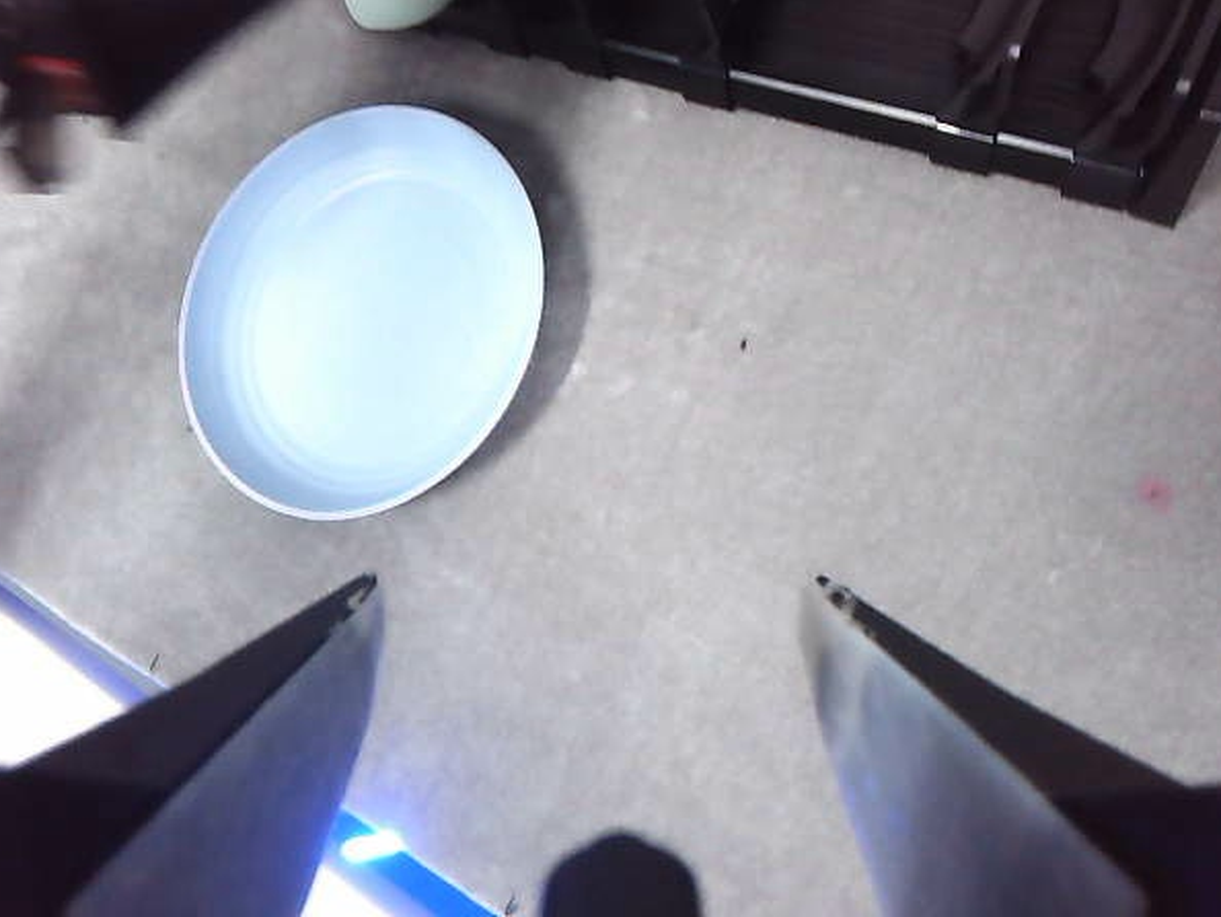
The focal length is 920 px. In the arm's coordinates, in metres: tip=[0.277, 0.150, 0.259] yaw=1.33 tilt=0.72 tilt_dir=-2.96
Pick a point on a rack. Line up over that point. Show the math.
Rack: pixel (1074, 62)
Going straight down, the gripper lands at: (820, 651)
Error right in the picture ≈ 0.110 m
Error up in the picture ≈ 0.220 m
Picture right, in the arm's axes = (cos(yaw), sin(yaw)) = (cos(1.33), sin(1.33)) = (0.238, 0.971)
Picture up, in the arm's axes = (-sin(yaw), cos(yaw)) = (-0.971, 0.238)
Move = error right · picture right + error up · picture up = 0.110 · (0.238, 0.971) + 0.220 · (-0.971, 0.238) = (-0.187, 0.159) m
Goal = tip + move = (0.277, 0.150) + (-0.187, 0.159) = (0.090, 0.309) m
Distance to move = √((-0.187)² + 0.159²) = 0.245 m
Already lined up (within 0.02 m)? 0.245 ≥ 0.02, so no
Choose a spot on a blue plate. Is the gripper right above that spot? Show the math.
Blue plate: pixel (360, 311)
Going straight down, the gripper lands at: (820, 651)
Error right in the picture ≈ -0.216 m
Error up in the picture ≈ 0.164 m
Picture right, in the arm's axes = (cos(yaw), sin(yaw)) = (cos(1.33), sin(1.33)) = (0.238, 0.971)
Picture up, in the arm's axes = (-sin(yaw), cos(yaw)) = (-0.971, 0.238)
Move = error right · picture right + error up · picture up = -0.216 · (0.238, 0.971) + 0.164 · (-0.971, 0.238) = (-0.211, -0.171) m
Goal = tip + move = (0.277, 0.150) + (-0.211, -0.171) = (0.066, -0.021) m
Distance to move = √((-0.211)² + (-0.171)²) = 0.272 m
Lined up (within 0.02 m)? 0.272 ≥ 0.02, so no
